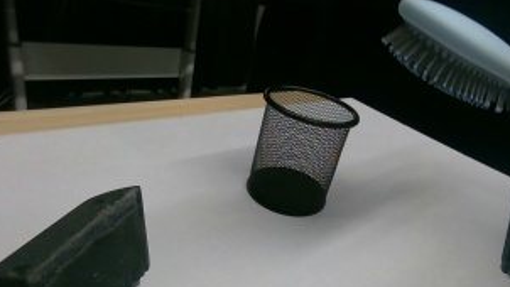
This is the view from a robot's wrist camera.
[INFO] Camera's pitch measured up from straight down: 64°
